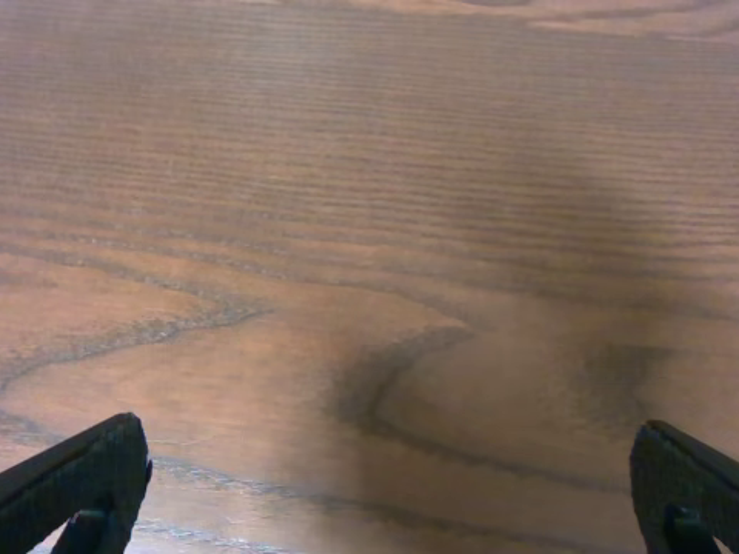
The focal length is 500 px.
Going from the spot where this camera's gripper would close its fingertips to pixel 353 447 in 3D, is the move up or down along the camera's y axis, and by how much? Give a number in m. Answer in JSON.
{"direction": "down", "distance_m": 0.025}

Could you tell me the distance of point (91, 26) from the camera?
0.264 m

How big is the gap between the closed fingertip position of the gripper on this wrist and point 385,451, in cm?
8.4

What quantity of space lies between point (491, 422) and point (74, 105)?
237 millimetres

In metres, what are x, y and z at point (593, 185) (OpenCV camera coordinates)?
(0.102, -0.042, 0.223)

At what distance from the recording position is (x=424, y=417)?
0.180 meters

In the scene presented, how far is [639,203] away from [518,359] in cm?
9.6

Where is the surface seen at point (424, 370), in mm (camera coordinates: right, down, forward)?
(21, 35, 187)

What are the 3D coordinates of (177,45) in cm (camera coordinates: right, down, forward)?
(-9.9, -12.0, 25.9)

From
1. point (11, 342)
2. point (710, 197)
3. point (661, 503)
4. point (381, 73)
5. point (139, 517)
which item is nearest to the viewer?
point (661, 503)

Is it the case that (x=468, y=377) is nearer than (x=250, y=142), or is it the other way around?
(x=468, y=377)

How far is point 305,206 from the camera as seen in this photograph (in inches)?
8.54

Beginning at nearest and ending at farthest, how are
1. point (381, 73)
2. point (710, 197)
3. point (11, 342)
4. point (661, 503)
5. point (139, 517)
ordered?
point (661, 503) < point (139, 517) < point (11, 342) < point (710, 197) < point (381, 73)

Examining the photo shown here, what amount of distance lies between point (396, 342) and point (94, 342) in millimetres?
114

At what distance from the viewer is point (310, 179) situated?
223 mm

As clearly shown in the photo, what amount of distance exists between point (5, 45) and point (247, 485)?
0.254 metres

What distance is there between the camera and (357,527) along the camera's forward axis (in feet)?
0.541

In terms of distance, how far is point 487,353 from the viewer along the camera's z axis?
0.624ft

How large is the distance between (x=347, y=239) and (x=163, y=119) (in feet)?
0.357

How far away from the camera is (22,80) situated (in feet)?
0.812

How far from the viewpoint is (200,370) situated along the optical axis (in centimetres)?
18.6

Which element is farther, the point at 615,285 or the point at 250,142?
the point at 250,142

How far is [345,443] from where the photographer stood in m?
0.176

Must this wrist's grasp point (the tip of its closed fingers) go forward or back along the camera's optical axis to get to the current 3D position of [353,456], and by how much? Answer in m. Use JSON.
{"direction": "forward", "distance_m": 0.079}

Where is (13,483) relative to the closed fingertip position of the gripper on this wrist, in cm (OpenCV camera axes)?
(-5.0, -0.7, -2.7)

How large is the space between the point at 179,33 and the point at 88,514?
9.86 inches

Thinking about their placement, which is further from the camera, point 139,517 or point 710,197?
point 710,197
